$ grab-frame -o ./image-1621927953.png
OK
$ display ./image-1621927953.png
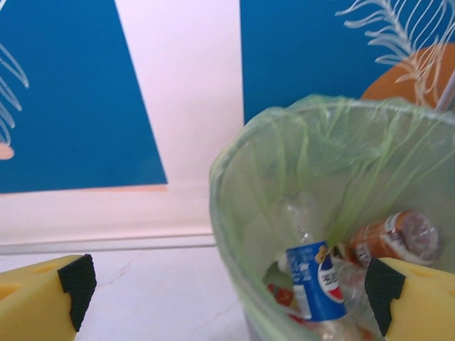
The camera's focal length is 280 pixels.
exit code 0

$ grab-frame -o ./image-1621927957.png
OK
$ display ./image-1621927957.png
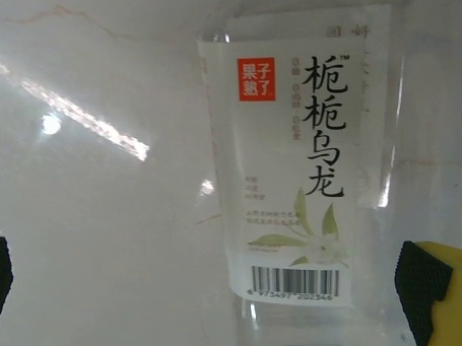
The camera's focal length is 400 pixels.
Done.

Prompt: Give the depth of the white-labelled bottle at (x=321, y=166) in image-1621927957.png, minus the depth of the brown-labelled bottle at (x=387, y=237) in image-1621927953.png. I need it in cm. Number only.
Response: -20.7

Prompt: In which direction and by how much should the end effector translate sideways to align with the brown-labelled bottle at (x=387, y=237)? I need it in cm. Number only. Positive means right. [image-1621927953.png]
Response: 17.8

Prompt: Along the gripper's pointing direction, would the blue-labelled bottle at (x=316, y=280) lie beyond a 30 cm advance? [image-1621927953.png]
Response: No

